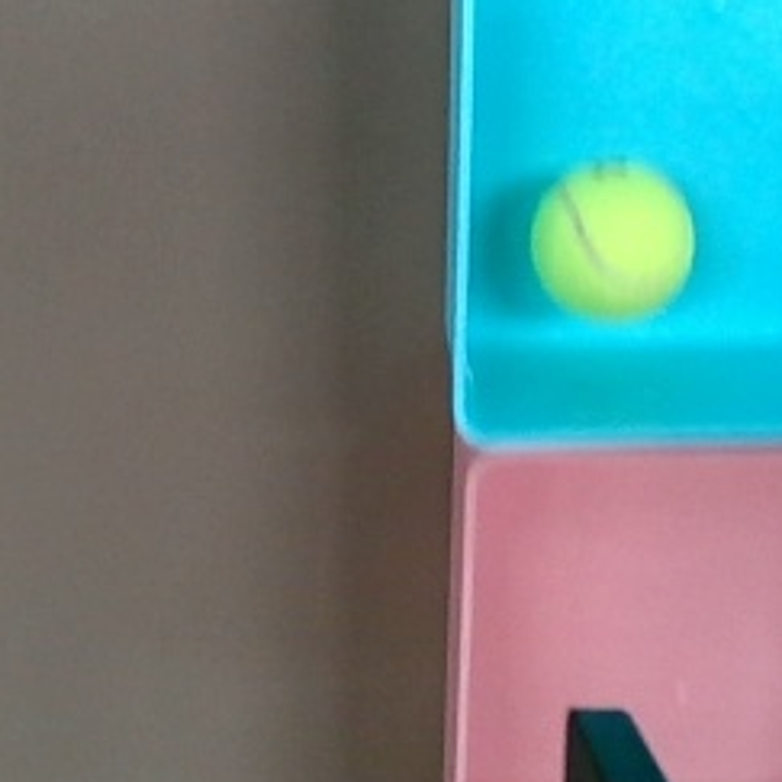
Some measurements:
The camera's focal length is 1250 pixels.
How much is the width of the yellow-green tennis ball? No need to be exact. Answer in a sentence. The width across the yellow-green tennis ball works out to 0.06 m.
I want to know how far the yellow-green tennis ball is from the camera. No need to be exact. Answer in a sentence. The camera's distance to the yellow-green tennis ball comes out to 0.49 m.
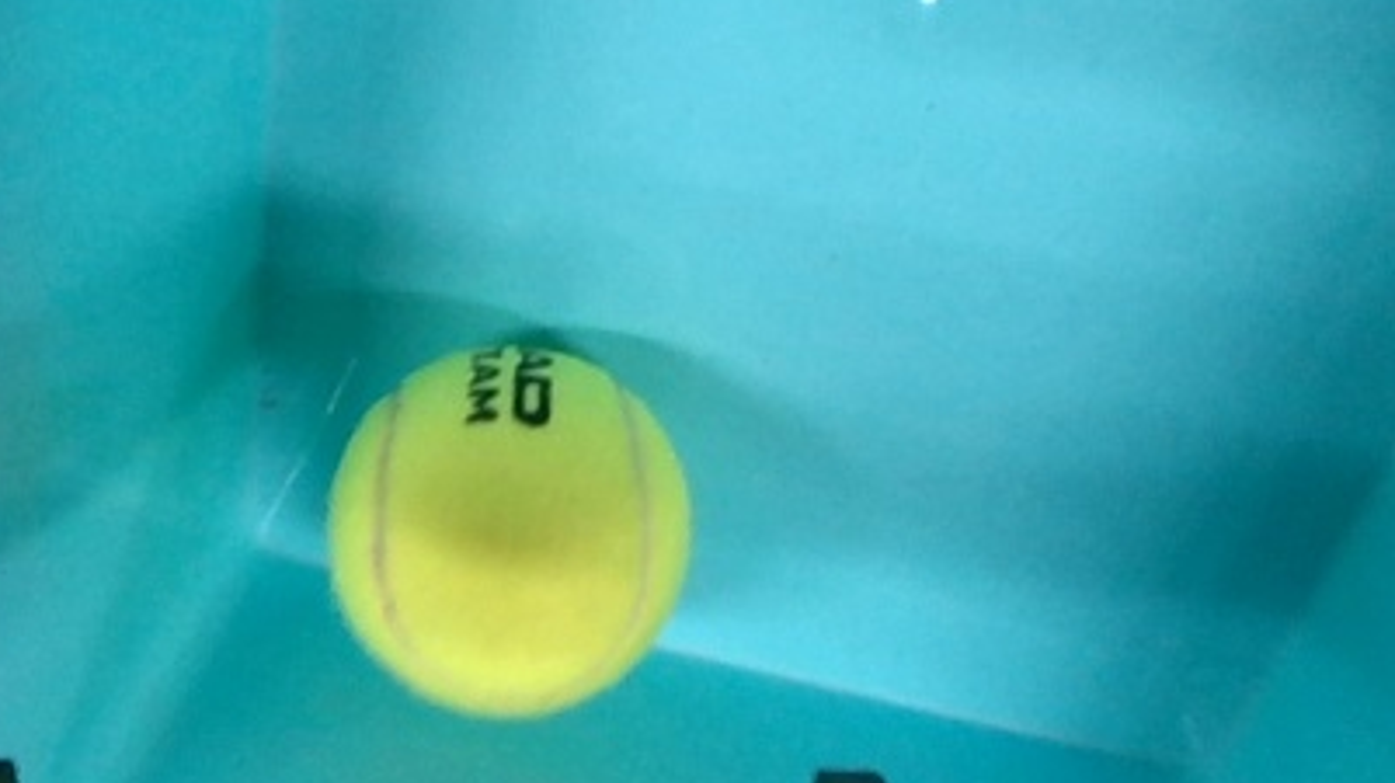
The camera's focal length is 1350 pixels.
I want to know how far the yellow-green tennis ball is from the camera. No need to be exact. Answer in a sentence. The camera's distance to the yellow-green tennis ball comes out to 0.22 m.
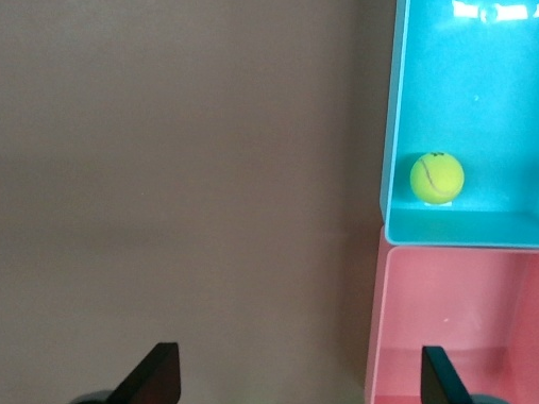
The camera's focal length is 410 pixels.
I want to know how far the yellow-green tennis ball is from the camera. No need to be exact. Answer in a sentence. The camera's distance to the yellow-green tennis ball comes out to 0.49 m.
